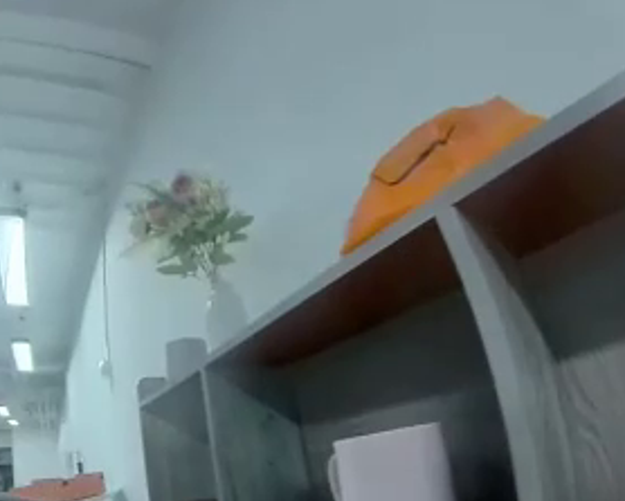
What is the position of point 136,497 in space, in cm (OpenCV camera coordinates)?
(-63.9, 90.7, 91.7)

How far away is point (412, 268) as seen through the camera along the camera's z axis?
10.18 inches

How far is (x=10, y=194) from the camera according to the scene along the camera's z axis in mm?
1778

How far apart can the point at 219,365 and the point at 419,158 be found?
0.299 metres

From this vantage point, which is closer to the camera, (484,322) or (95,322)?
(484,322)

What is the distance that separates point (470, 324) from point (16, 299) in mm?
3088

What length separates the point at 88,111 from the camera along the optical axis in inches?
64.49

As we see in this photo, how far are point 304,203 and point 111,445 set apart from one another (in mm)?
1562

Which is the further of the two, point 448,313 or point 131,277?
point 131,277

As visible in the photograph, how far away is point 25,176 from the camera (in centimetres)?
174.4

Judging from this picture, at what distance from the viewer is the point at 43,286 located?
8.587 feet

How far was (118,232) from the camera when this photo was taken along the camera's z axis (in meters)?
1.535

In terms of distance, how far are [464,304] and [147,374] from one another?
98.6 cm

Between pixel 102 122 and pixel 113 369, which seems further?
pixel 102 122

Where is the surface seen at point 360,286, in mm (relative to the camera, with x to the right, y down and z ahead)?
(37, 27, 270)

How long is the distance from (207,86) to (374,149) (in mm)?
636

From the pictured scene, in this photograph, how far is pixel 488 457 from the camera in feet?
0.819

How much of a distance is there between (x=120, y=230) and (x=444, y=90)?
1.515m

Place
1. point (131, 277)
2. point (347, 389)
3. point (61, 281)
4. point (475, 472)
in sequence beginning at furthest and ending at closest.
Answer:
point (61, 281)
point (131, 277)
point (347, 389)
point (475, 472)

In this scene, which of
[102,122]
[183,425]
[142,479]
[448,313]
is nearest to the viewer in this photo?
[448,313]

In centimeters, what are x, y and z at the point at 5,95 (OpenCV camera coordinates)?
(-143.6, -94.0, 133.5)

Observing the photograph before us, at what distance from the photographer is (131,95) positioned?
1.676 m

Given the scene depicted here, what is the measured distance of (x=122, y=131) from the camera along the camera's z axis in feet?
5.785
